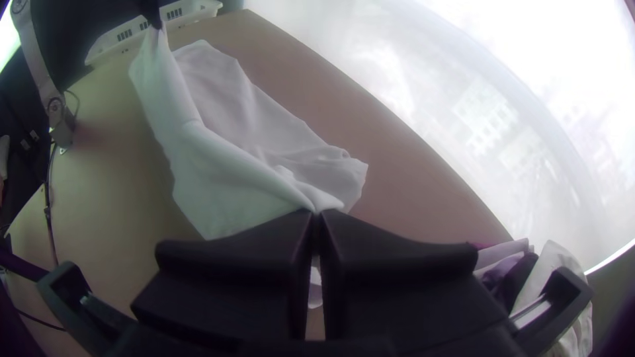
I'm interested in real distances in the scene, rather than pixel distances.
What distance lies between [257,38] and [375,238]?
645mm

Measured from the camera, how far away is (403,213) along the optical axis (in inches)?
13.42

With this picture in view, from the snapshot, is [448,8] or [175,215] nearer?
[175,215]

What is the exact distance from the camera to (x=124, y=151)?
0.305m

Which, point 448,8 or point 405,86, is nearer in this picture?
point 448,8

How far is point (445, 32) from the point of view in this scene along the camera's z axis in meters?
0.427

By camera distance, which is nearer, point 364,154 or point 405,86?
point 364,154

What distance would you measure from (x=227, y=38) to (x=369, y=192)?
0.558m

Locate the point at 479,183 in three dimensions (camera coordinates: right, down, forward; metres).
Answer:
(0.460, 0.091, 0.527)

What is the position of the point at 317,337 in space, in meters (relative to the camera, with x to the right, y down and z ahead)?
(0.000, 0.231, 0.212)

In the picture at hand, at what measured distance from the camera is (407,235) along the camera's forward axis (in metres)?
0.318

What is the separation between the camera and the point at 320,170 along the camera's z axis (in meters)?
0.321

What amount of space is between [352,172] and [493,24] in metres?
0.449

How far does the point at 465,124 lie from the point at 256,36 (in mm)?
624

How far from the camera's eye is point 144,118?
35.4 cm

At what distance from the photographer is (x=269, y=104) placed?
417 millimetres

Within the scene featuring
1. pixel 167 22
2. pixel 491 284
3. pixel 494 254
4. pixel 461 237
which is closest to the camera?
pixel 491 284

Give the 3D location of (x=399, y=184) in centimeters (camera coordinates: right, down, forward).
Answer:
(13.9, 5.6, 37.2)

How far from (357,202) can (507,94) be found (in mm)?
430

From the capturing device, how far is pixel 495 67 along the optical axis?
37.0 cm

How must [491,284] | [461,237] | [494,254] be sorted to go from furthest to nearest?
1. [461,237]
2. [494,254]
3. [491,284]

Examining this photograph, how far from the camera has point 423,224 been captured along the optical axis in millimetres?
334

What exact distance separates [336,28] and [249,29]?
0.284 m
